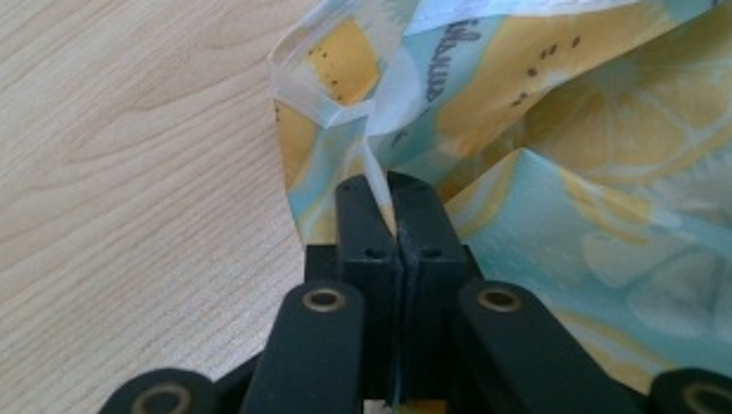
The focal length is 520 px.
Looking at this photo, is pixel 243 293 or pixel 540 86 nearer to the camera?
pixel 540 86

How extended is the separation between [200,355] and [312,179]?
0.051 meters

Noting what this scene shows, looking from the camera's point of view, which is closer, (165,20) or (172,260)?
(172,260)

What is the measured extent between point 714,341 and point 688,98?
0.045 m

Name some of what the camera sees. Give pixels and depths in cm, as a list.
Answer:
- cloth [588,117]: 11.4 cm

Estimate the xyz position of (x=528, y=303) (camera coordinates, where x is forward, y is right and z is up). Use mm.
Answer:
(73, 22, -13)

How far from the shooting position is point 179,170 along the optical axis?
140 mm

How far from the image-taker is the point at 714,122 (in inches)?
3.94

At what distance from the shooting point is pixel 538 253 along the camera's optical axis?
10.0 centimetres

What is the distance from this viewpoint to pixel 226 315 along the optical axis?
0.411 feet

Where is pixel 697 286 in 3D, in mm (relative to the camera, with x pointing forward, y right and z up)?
(95, 58, -14)

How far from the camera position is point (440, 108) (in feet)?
0.323

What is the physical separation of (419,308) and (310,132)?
0.055 metres

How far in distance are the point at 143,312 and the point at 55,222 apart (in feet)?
0.128

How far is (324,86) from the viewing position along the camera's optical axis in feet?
0.421

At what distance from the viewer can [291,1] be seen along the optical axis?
6.10 inches

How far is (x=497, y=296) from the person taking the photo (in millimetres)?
76

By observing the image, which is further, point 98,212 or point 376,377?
point 98,212
